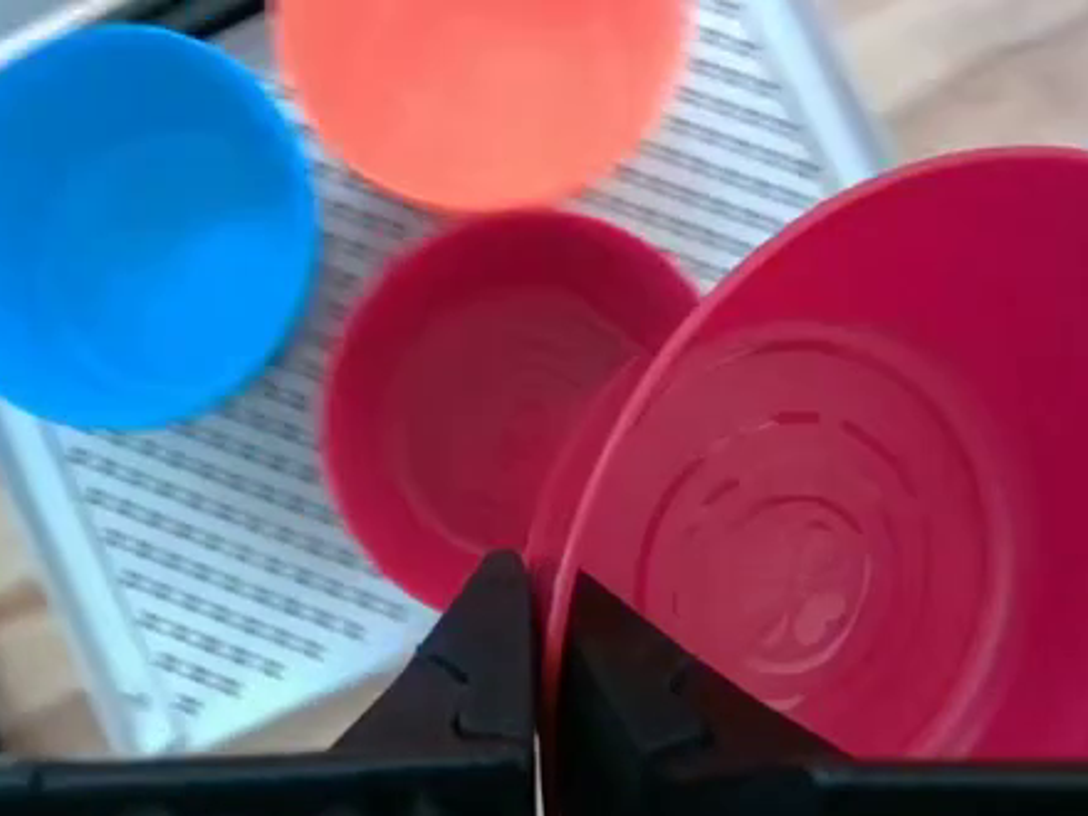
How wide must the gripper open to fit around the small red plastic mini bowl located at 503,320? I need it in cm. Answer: Something like 11.2 cm.
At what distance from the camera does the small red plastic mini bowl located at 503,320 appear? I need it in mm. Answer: About 265 mm.
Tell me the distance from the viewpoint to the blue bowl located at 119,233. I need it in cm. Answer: About 27.9 cm.
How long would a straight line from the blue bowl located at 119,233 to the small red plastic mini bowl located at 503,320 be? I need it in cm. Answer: Roughly 13.8 cm.
